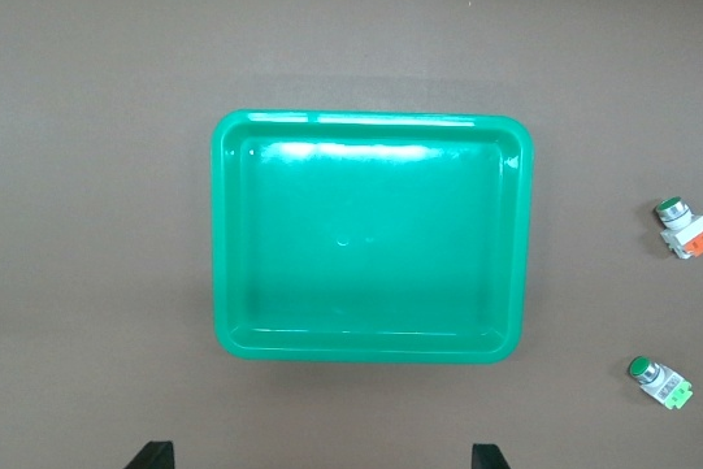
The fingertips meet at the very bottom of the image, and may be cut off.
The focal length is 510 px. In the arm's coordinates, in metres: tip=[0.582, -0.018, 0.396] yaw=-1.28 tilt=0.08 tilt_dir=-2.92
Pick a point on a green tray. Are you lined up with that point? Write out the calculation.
Green tray: pixel (370, 255)
Spot straight below the gripper: (348, 260)
Offset right in the picture ~ 0.025 m
Offset up in the picture ~ 0.005 m
Picture right, in the arm's axes = (cos(yaw), sin(yaw)) = (cos(-1.28), sin(-1.28)) = (0.287, -0.958)
Picture up, in the arm's axes = (-sin(yaw), cos(yaw)) = (0.958, 0.287)
Move = offset right * picture right + offset up * picture up = 0.025 * (0.287, -0.958) + 0.005 * (0.958, 0.287) = (0.012, -0.023) m
Goal = tip + move = (0.582, -0.018) + (0.012, -0.023) = (0.594, -0.041) m
Distance to move = sqrt(0.012**2 + (-0.023)**2) = 0.026 m
Lined up (within 0.02 m)? 0.026 >= 0.02, so no
